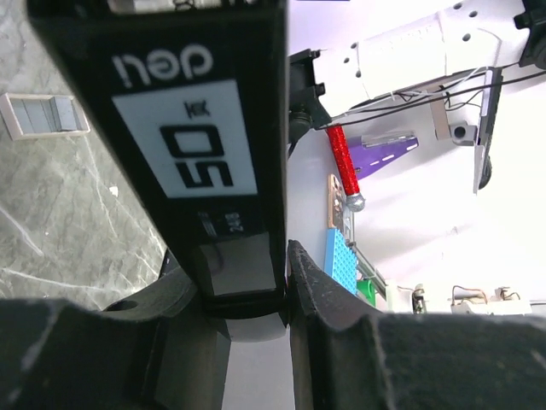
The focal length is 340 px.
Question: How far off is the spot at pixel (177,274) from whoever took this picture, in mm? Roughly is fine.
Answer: 100 millimetres or so.

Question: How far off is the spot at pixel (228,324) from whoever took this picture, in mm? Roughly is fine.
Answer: 112 millimetres or so.

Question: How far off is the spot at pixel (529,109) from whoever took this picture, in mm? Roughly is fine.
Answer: 844 millimetres or so.

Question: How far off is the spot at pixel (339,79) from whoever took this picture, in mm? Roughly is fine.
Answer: 359 millimetres or so.

